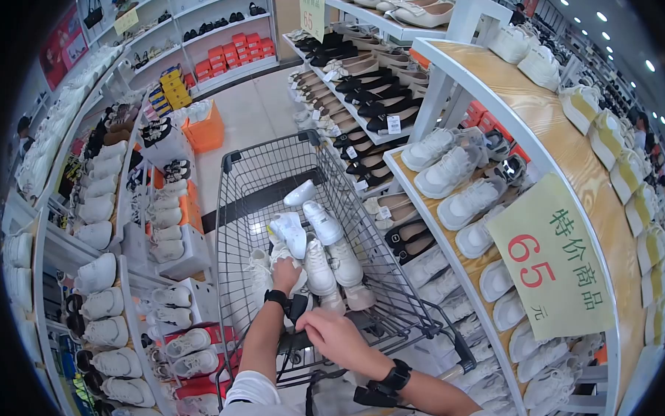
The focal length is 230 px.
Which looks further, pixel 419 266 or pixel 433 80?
pixel 419 266

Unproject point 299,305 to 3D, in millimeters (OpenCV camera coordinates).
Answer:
(-77, 218, 477)

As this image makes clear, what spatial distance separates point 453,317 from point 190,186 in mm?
1710

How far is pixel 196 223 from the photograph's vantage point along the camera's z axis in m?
1.252

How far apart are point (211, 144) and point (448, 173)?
1799mm

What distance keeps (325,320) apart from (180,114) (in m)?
1.972

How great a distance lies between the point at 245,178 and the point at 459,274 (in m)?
0.834

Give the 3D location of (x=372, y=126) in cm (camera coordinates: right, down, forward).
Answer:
(12.9, -27.0, 70.5)

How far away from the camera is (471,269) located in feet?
1.678

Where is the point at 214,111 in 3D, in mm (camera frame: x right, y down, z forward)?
(-975, -789, 1560)

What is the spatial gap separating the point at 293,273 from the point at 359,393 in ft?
1.158

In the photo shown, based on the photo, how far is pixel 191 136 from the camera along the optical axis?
150.0cm

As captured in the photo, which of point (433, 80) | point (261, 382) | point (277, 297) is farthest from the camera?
point (433, 80)

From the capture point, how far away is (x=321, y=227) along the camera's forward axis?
776 millimetres

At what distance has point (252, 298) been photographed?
648 millimetres

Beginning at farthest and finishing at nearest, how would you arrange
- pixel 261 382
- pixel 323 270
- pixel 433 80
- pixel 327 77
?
pixel 327 77 > pixel 323 270 > pixel 433 80 > pixel 261 382

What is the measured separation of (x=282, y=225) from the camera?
31.92 inches

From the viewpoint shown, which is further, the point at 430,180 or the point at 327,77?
the point at 327,77

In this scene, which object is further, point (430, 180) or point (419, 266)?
point (419, 266)

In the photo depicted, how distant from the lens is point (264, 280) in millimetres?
687

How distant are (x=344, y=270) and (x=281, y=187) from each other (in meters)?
1.059

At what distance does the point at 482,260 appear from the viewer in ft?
1.728

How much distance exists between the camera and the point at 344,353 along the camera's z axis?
0.904 ft
